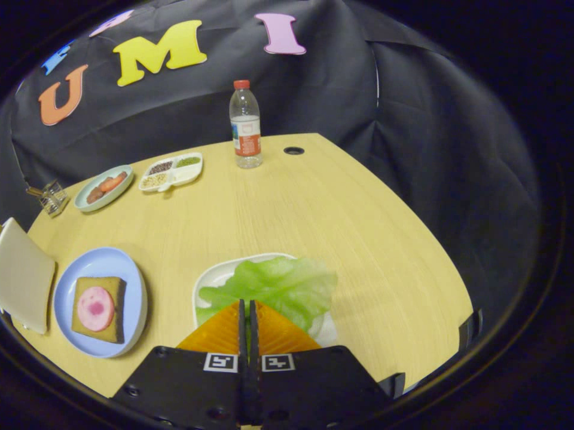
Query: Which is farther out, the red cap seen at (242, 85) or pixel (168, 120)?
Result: Farther: pixel (168, 120)
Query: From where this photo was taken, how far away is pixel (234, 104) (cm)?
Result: That's 31.7 centimetres.
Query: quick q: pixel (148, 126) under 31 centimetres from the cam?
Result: No
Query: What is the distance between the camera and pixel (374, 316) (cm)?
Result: Close to 18.2 centimetres.
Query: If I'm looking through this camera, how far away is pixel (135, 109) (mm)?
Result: The depth is 430 millimetres.
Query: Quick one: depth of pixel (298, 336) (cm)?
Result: It's about 9.0 centimetres away.
